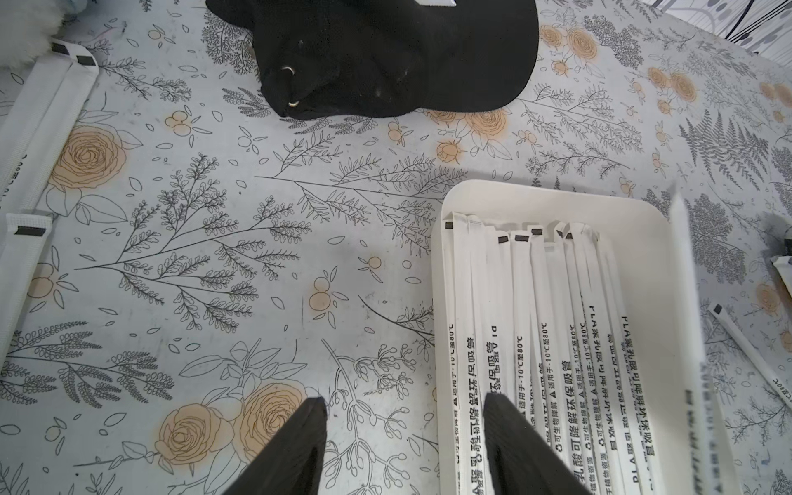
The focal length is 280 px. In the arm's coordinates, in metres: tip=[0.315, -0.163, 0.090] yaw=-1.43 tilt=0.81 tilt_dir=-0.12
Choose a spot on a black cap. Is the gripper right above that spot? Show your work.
Black cap: at (361, 57)
Spot straight below the gripper: (366, 378)
Gap right in the image ≈ -0.014 m
Gap up in the image ≈ 0.190 m
Image right, in the arm's axes = (cos(yaw), sin(yaw)) = (cos(-1.43), sin(-1.43)) = (0.140, -0.990)
Image up, in the arm's axes = (-sin(yaw), cos(yaw)) = (0.990, 0.140)
Move = gap right × image right + gap up × image up = -0.014 × (0.140, -0.990) + 0.190 × (0.990, 0.140) = (0.186, 0.040) m
New position = tip + move = (0.315, -0.163) + (0.186, 0.040) = (0.501, -0.123) m
Distance to move = √(0.186² + 0.040²) = 0.190 m
Lined up (within 0.02 m)? 0.190 ≥ 0.02, so no
